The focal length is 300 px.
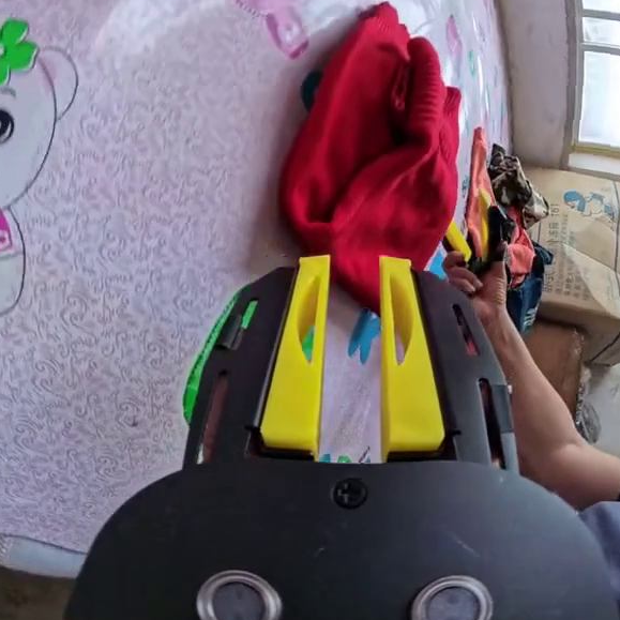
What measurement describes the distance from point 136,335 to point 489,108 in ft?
4.448

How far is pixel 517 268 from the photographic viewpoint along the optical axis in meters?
0.890

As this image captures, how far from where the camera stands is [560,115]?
1325mm

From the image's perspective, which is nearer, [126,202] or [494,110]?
[126,202]

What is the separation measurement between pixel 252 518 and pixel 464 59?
0.933m

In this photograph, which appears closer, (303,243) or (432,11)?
(303,243)

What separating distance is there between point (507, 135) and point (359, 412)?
6.586 feet

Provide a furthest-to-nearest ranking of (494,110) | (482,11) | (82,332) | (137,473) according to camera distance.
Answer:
(494,110)
(482,11)
(137,473)
(82,332)

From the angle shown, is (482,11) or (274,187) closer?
(274,187)

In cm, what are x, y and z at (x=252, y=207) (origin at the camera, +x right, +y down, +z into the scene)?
(-4.3, -7.2, 20.6)

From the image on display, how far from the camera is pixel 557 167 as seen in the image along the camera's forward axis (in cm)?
165.9

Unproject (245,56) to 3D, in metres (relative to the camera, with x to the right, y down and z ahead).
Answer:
(-0.051, -0.176, 0.163)

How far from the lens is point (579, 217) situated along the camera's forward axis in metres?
1.357

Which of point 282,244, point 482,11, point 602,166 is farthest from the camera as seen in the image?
point 602,166

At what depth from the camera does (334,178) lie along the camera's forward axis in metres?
0.225

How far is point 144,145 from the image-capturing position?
0.139m

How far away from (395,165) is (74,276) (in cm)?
24.4

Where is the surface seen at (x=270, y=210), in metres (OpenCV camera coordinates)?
(-0.031, -0.074, 0.219)

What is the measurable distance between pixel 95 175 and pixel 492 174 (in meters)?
1.266

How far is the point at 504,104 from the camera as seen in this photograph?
126.5 centimetres

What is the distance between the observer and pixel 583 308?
46.68 inches

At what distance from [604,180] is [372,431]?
249.8cm

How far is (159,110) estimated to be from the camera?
137 mm
